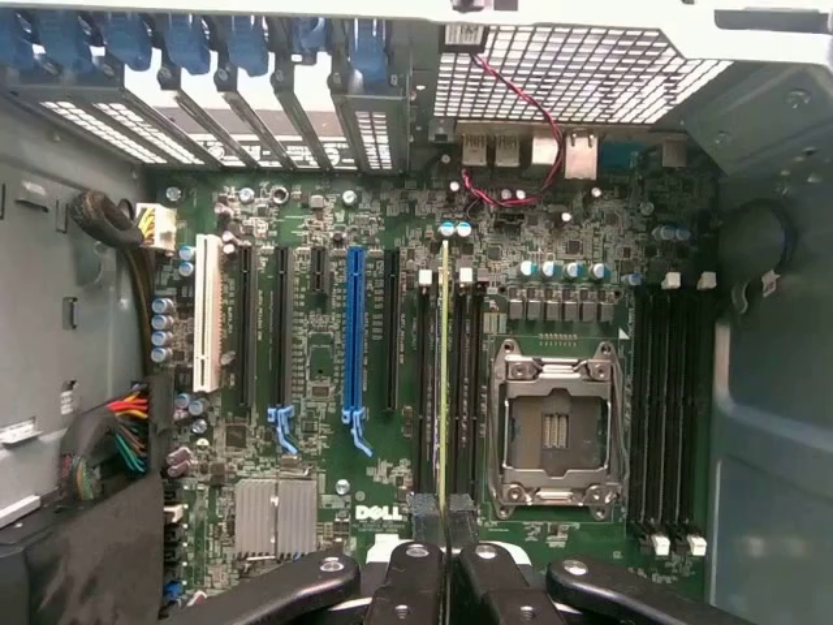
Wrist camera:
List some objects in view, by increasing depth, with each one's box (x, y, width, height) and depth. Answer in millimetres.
1. blue plastic clip: [157, 14, 54, 62]; 167 mm
2. blue plastic clip: [96, 13, 56, 59]; 169 mm
3. blue plastic clip: [34, 9, 60, 64]; 171 mm
4. blue plastic clip: [349, 20, 39, 66]; 171 mm
5. red black wire: [461, 55, 103, 153]; 184 mm
6. multicolored cable bundle: [108, 391, 40, 82]; 257 mm
7. white expansion slot: [193, 234, 30, 158]; 277 mm
8. blue plastic clip: [267, 405, 31, 49]; 277 mm
9. black memory slot: [236, 245, 22, 163]; 283 mm
10. black memory slot: [271, 246, 21, 162]; 283 mm
11. blue expansion slot: [341, 247, 31, 210]; 283 mm
12. black memory slot: [383, 249, 18, 162]; 286 mm
13. black memory slot: [462, 283, 22, 220]; 290 mm
14. black memory slot: [448, 286, 21, 207]; 290 mm
15. black memory slot: [646, 293, 24, 234]; 290 mm
16. black memory slot: [413, 289, 20, 203]; 291 mm
17. black memory slot: [627, 289, 25, 242]; 291 mm
18. green motherboard: [154, 147, 563, 449]; 292 mm
19. black memory slot: [661, 292, 30, 243]; 292 mm

